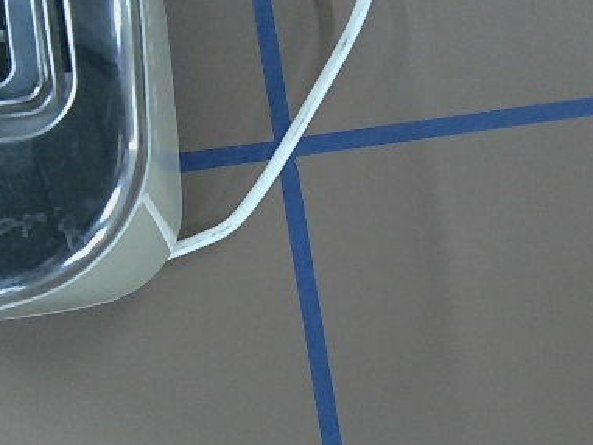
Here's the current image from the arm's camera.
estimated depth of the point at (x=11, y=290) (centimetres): 19.0
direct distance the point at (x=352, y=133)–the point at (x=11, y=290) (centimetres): 23.8
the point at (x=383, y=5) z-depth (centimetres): 40.0
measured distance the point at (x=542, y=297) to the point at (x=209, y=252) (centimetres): 18.2
